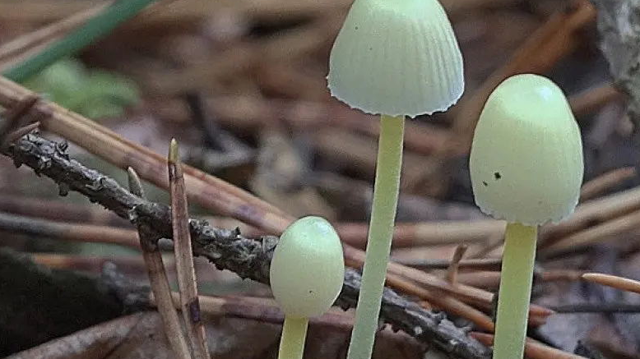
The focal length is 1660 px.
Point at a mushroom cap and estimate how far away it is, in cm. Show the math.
Pixel: (526, 153)
Endpoints: (526, 74), (528, 224)
Apparent size = √((528 − 526)² + (224 − 74)²) = 150 px
Real size ≈ 1.1 cm
Depth = focal length × real size ÷ apparent size = 1660 × 1.1 ÷ 150 = 12.2 cm
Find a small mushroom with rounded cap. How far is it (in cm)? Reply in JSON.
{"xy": [391, 87], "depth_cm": 12.8}
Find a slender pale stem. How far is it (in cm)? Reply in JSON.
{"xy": [355, 356], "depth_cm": 13.8}
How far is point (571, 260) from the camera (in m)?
0.201
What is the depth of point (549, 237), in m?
0.194
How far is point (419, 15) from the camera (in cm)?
12.8
